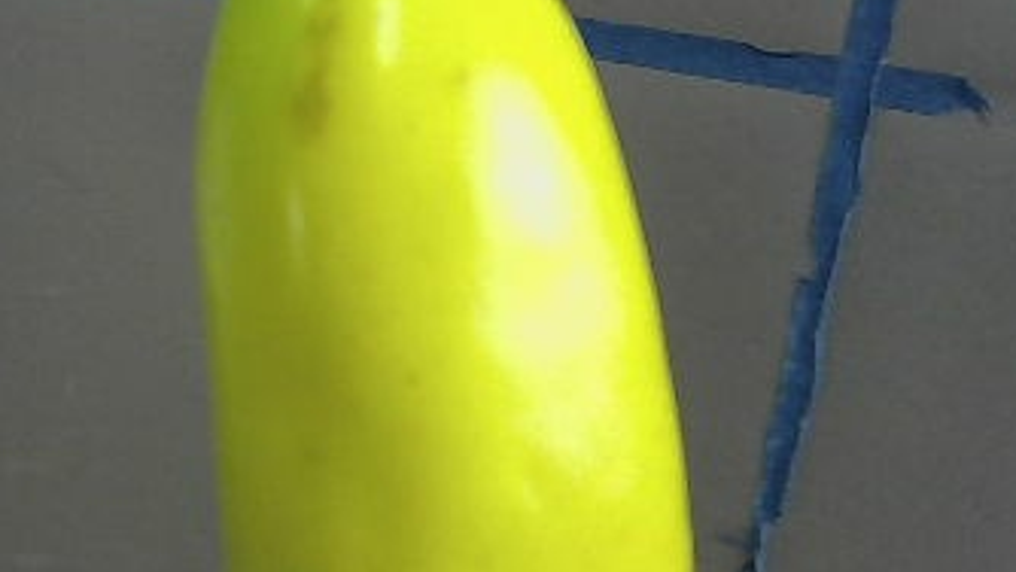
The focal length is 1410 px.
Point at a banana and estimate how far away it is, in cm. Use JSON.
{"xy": [460, 540], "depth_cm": 10.4}
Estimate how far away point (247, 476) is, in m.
0.112
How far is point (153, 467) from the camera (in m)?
0.379
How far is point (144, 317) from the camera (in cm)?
38.8
